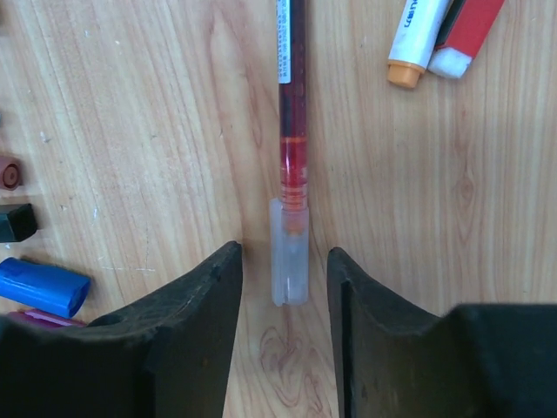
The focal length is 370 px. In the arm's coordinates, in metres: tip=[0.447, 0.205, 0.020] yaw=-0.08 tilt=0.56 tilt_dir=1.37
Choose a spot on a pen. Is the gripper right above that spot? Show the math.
Pen: at (287, 208)
Going straight down, the gripper lands at: (283, 252)
Gap right in the image ≈ 0.001 m
Gap up in the image ≈ 0.020 m
Image right, in the arm's axes = (cos(yaw), sin(yaw)) = (cos(-0.08), sin(-0.08)) = (0.997, -0.080)
Image up, in the arm's axes = (-sin(yaw), cos(yaw)) = (0.080, 0.997)
Move = gap right × image right + gap up × image up = 0.001 × (0.997, -0.080) + 0.020 × (0.080, 0.997) = (0.003, 0.020) m
New position = tip + move = (0.447, 0.205) + (0.003, 0.020) = (0.450, 0.225) m
Length of the move = √(0.003² + 0.020²) = 0.02022 m
Lined up (within 0.02 m)? 0.02022 ≥ 0.02, so no
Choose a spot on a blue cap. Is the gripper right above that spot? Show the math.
Blue cap: at (47, 287)
Going straight down, the gripper lands at: (283, 252)
Gap right in the image ≈ -0.092 m
Gap up in the image ≈ -0.009 m
Image right, in the arm's axes = (cos(yaw), sin(yaw)) = (cos(-0.08), sin(-0.08)) = (0.997, -0.080)
Image up, in the arm's axes = (-sin(yaw), cos(yaw)) = (0.080, 0.997)
Move = gap right × image right + gap up × image up = -0.092 × (0.997, -0.080) + (-0.009) × (0.080, 0.997) = (-0.092, -0.002) m
New position = tip + move = (0.447, 0.205) + (-0.092, -0.002) = (0.355, 0.203) m
Length of the move = √((-0.092)² + (-0.002)²) = 0.092 m
Lined up (within 0.02 m)? 0.092 ≥ 0.02, so no
